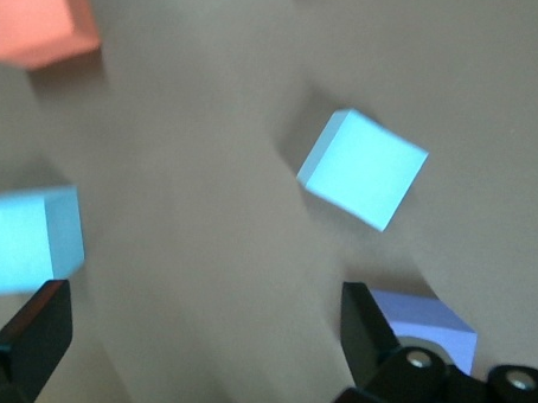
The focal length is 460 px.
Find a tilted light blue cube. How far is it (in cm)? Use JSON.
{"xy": [364, 170], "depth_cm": 30.7}
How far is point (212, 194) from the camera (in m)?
0.369
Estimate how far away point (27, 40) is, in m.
0.309
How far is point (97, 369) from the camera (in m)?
0.374
